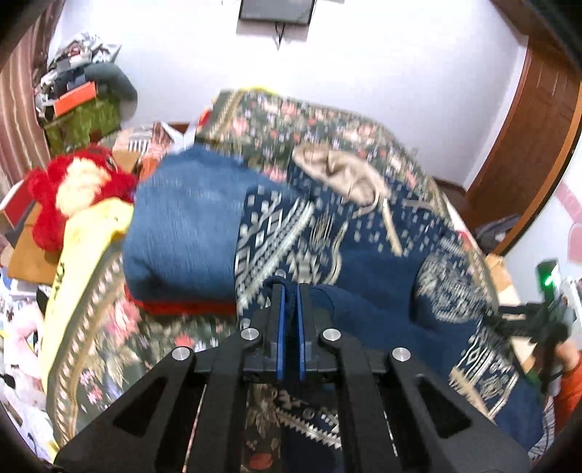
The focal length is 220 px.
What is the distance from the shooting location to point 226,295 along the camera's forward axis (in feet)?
0.654

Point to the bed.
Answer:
[109,364]

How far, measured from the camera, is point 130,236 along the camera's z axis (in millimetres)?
164

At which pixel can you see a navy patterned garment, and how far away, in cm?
(364, 255), 29.7 cm

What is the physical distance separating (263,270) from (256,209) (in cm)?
6.8

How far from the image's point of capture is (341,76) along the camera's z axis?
113.5cm

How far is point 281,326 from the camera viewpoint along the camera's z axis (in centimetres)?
8.0

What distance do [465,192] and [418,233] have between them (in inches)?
85.78

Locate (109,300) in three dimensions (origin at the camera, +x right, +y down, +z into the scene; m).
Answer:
(-0.225, 0.081, 0.198)

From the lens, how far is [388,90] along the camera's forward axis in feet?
3.915

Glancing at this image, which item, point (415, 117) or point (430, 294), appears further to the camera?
point (415, 117)

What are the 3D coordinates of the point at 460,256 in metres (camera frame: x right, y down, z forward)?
(0.310, 0.040, 0.322)

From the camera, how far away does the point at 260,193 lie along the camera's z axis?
0.813 feet

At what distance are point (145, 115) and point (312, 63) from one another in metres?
1.174

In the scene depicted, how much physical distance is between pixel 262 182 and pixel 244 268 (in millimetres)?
182

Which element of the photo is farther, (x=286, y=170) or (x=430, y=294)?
(x=286, y=170)

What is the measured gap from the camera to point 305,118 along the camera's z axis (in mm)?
620

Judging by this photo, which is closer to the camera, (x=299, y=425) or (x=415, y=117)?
(x=299, y=425)

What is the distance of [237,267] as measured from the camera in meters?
0.200
